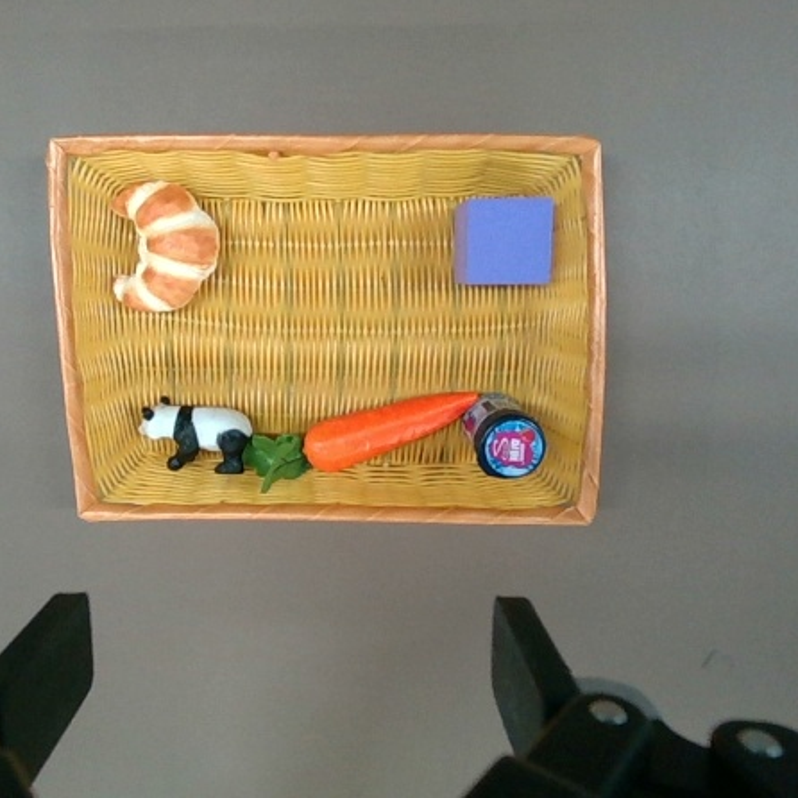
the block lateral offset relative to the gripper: Right 12.8 centimeters.
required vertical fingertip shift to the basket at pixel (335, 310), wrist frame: Up 8.0 centimeters.
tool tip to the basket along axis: 40.6 centimeters.
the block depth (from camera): 49.2 centimeters.
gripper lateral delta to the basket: Right 1.0 centimeters.
